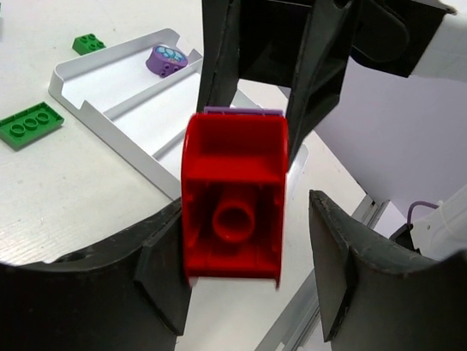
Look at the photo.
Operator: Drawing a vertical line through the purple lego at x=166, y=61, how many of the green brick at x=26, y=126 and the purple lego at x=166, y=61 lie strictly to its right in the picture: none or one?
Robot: None
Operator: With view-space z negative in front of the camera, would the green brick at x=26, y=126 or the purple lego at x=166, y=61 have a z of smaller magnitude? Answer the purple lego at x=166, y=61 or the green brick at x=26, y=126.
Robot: The green brick
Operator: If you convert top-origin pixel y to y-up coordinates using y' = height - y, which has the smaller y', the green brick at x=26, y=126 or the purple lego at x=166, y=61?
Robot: The green brick
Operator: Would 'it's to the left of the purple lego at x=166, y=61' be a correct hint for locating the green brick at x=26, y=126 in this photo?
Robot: Yes
